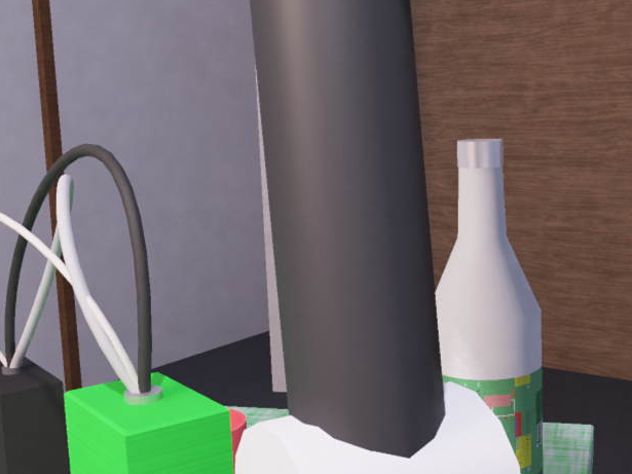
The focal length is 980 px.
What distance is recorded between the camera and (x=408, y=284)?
0.440 meters

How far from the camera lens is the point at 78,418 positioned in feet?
1.988

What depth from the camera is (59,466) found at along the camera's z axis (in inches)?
32.33

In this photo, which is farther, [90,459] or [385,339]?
[90,459]

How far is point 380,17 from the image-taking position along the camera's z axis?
1.415 feet

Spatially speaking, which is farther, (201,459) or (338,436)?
(201,459)

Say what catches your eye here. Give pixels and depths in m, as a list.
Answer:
- bottle (492, 311): 0.620 m

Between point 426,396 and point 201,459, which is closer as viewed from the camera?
point 426,396

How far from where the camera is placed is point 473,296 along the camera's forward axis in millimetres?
625

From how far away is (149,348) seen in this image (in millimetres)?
589

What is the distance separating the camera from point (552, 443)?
2.992 ft

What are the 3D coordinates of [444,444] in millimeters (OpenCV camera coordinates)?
(59, 95, 449)

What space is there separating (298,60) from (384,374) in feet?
0.473

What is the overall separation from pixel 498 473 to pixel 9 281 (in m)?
0.493

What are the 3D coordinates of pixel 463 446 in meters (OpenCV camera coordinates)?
(0.069, 0.097, 0.452)

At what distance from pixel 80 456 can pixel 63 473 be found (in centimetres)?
23.0

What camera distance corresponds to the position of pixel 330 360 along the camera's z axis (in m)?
0.437

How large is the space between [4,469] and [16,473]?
1.1 centimetres
